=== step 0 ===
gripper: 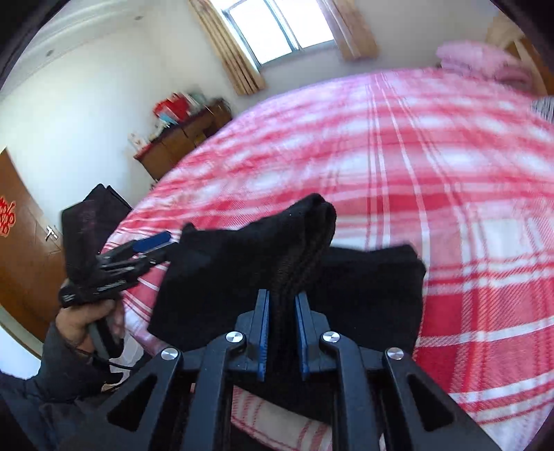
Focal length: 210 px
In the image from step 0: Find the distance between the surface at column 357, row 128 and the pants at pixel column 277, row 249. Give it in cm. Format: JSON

{"value_cm": 38}

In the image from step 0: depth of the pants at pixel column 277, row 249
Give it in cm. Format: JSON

{"value_cm": 15}

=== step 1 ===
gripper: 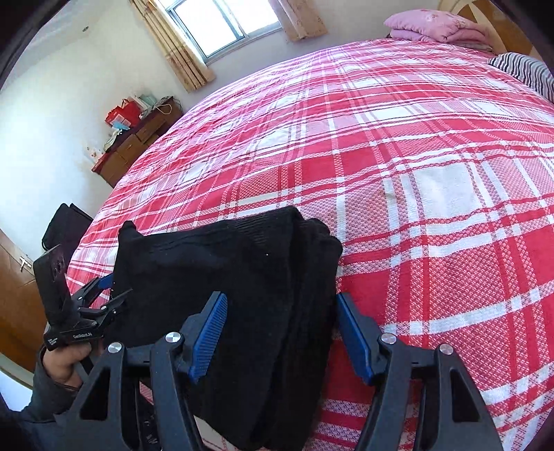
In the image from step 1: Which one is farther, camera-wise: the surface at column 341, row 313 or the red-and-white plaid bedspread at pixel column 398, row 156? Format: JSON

{"value": "red-and-white plaid bedspread at pixel column 398, row 156"}

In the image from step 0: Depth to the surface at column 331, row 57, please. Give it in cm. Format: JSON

{"value_cm": 150}

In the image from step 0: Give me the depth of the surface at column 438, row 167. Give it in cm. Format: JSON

{"value_cm": 22}

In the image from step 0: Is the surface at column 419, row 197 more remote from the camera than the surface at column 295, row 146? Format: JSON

{"value": false}

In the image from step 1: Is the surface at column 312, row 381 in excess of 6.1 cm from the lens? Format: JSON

{"value": true}

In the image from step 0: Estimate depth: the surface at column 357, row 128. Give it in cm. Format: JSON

{"value_cm": 40}

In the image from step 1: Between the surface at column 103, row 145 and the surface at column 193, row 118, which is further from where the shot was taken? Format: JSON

{"value": "surface at column 103, row 145"}

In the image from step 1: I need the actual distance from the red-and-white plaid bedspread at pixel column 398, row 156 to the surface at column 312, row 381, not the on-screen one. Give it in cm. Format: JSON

{"value_cm": 17}

